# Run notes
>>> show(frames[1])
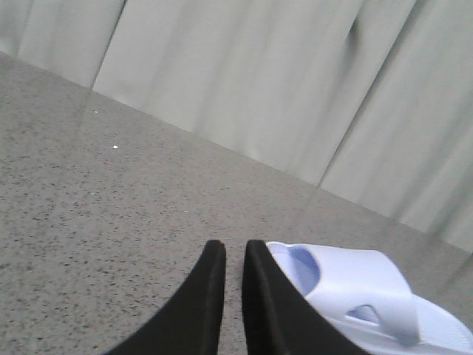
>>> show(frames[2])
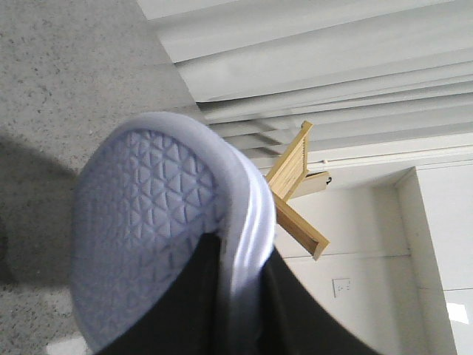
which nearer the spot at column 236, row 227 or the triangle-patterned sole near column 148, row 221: spot at column 236, row 227
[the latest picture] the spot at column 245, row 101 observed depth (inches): 36.6
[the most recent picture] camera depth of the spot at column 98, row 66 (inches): 16.1
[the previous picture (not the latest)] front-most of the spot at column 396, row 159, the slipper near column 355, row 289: slipper near column 355, row 289
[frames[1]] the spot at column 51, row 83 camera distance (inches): 20.9
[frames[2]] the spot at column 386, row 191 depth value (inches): 71.6
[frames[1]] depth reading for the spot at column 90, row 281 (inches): 9.3
